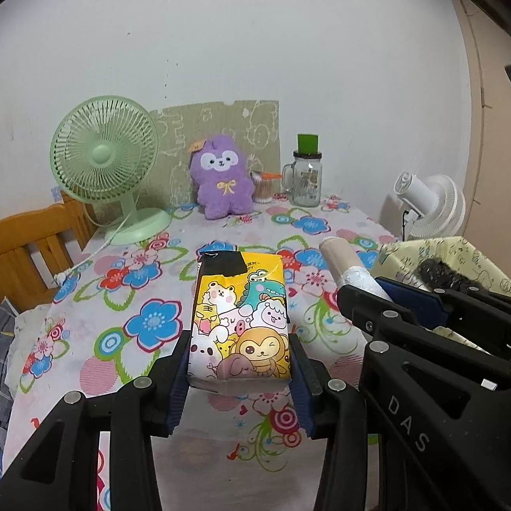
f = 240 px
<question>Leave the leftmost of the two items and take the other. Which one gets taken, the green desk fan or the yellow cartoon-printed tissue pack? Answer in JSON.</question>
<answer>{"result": "the yellow cartoon-printed tissue pack"}</answer>
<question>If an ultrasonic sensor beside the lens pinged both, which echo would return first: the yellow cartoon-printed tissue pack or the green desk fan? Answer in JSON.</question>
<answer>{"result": "the yellow cartoon-printed tissue pack"}</answer>
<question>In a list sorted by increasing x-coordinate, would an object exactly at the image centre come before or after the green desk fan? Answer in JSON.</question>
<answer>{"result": "after"}</answer>
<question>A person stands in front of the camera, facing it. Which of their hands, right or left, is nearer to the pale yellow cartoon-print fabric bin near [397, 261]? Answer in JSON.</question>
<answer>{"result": "left"}</answer>
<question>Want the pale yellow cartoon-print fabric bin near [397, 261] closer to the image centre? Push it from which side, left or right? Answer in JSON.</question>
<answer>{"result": "right"}</answer>
